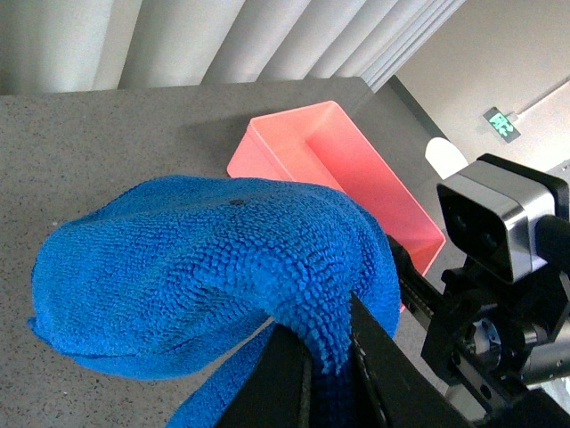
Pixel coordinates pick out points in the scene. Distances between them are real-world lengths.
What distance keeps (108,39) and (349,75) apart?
0.747m

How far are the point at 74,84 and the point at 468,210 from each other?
1.637ft

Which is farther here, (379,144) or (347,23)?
(379,144)

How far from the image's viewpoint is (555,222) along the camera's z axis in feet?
0.503

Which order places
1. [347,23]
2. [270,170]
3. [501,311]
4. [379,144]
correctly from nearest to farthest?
[501,311]
[270,170]
[347,23]
[379,144]

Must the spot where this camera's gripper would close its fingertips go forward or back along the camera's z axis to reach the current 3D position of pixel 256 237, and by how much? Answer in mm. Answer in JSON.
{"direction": "back", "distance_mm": 21}

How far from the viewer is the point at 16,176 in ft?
1.227

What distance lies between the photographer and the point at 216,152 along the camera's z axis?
0.561m

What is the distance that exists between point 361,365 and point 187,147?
510mm

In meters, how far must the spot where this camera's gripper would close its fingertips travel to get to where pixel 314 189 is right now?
0.037

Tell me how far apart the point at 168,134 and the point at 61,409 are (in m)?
0.369

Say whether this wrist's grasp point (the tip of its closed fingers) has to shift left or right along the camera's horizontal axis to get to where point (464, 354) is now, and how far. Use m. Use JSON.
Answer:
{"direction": "right", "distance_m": 0.091}

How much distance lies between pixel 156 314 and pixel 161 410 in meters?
0.289

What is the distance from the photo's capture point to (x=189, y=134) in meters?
0.551

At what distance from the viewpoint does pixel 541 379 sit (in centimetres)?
19.5

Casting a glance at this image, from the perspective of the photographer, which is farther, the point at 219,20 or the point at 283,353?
the point at 219,20

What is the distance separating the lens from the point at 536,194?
156 mm

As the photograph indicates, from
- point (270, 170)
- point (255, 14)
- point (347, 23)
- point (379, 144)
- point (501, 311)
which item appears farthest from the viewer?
point (379, 144)

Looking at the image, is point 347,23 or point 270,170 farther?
point 347,23

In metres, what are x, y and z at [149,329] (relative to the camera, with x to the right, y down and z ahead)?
(-0.042, 0.034, 0.109)

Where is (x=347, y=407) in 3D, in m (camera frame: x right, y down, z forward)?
(0.013, 0.038, 0.072)

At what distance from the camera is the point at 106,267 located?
13.0cm

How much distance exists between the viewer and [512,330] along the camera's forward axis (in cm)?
19.1

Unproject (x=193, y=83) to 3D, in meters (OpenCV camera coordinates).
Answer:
(-0.158, -0.236, 0.613)

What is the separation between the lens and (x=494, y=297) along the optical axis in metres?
0.199

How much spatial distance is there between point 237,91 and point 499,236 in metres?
0.613

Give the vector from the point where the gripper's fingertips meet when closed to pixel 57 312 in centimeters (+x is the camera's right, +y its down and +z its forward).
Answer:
(-10.3, 1.7, 4.4)
